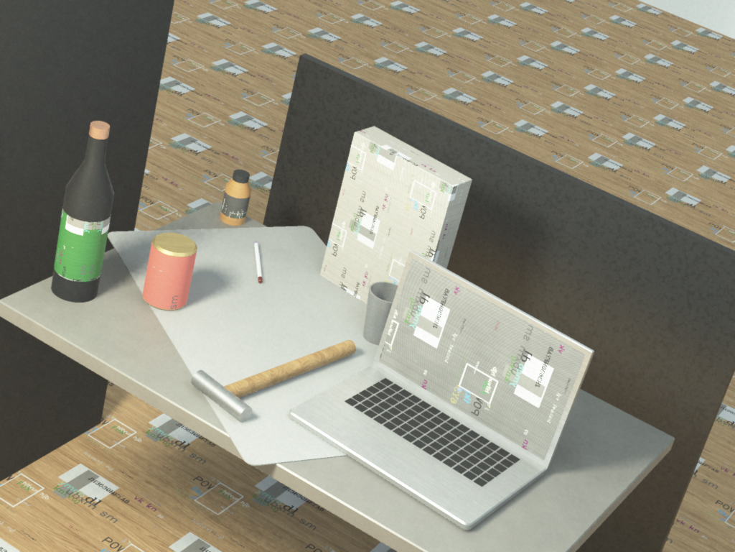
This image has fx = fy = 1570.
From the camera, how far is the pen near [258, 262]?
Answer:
9.1 feet
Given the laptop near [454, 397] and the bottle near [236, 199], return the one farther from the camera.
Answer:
The bottle
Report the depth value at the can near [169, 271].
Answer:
8.3 feet
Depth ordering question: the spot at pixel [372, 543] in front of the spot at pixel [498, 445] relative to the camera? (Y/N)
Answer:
N
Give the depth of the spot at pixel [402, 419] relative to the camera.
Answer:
8.0 feet
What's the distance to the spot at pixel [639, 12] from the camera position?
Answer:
22.0 feet
